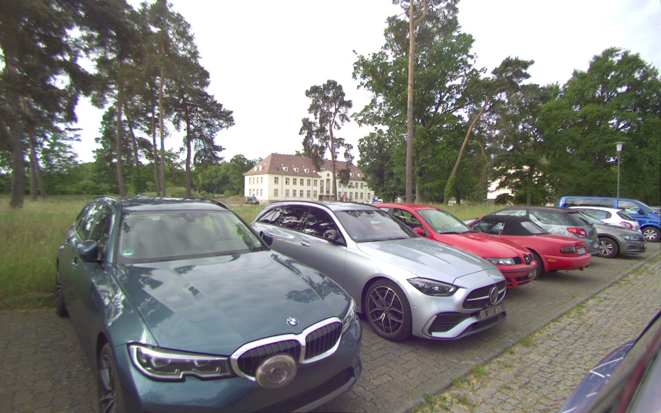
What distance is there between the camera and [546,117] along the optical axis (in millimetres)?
54181

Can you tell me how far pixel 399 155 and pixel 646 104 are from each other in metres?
40.2

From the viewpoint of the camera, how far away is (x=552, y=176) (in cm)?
5692

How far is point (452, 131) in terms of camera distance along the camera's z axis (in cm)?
4750

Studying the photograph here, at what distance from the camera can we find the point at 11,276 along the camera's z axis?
4.56 m

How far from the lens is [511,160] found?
5302cm

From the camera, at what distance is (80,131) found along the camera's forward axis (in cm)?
4359

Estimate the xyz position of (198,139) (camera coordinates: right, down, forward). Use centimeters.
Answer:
(-1764, -831, 4709)

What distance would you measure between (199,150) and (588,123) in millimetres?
66404

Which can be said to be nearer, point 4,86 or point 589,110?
point 4,86

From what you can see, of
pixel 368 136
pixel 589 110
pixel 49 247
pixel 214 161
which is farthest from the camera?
pixel 368 136

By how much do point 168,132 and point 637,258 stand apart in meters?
48.3

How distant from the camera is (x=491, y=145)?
4615 cm

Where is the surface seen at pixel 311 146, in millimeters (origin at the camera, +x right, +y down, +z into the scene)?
(-2659, -9398, 59839)

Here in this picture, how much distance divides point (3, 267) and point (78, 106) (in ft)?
21.6

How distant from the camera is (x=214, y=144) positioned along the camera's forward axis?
47.0m

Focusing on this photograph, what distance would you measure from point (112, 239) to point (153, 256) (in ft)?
3.67

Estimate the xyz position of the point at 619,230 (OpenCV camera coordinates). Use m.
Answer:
(8.74, 0.81, 10.20)

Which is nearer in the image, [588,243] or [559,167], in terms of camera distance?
[588,243]

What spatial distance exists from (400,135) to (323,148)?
16443 millimetres

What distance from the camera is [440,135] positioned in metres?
48.2

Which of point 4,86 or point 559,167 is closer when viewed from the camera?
point 4,86

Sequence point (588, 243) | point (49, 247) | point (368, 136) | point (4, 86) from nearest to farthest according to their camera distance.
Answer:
point (49, 247) → point (4, 86) → point (588, 243) → point (368, 136)
